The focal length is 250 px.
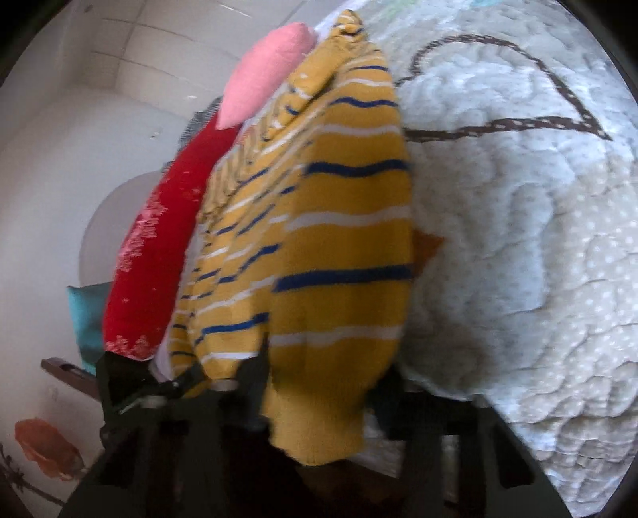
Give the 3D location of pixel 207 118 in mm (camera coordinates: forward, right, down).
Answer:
(1120, -617, -877)

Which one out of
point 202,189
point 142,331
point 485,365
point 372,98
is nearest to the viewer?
point 485,365

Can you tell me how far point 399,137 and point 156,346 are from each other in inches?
30.06

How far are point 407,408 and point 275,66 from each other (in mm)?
774

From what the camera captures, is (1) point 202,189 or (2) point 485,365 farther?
(1) point 202,189

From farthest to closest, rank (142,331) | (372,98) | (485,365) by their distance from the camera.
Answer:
(142,331) > (372,98) > (485,365)

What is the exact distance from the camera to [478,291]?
2.63 inches

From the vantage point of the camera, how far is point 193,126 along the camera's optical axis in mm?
1128

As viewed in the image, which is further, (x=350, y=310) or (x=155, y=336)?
(x=155, y=336)

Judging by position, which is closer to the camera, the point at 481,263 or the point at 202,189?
the point at 481,263

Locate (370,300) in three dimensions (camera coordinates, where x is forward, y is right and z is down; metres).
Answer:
(0.076, 0.018, 0.010)

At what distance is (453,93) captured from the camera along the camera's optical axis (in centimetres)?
6.6

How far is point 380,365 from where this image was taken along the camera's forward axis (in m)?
0.073

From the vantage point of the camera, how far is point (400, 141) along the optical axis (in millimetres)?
87

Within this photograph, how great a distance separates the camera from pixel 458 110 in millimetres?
65

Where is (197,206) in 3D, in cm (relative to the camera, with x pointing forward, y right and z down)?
(70.7, -37.4, -20.7)

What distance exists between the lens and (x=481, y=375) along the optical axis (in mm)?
63

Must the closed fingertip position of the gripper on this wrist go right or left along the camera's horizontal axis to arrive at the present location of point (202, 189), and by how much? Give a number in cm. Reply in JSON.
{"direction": "left", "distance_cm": 37.4}

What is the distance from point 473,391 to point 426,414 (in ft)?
0.074

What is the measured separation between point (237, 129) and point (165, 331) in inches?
35.56

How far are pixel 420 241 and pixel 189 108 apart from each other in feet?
8.632

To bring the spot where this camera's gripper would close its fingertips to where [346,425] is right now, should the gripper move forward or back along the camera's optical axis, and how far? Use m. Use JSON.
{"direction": "back", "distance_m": 0.054}

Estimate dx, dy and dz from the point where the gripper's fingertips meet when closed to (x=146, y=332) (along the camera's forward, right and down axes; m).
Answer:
(0.442, -0.487, 0.141)

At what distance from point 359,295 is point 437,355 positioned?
0.124ft

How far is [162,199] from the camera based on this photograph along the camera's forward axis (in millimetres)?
647

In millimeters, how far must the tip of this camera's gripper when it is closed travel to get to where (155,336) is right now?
672

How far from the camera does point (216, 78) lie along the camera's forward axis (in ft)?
5.151
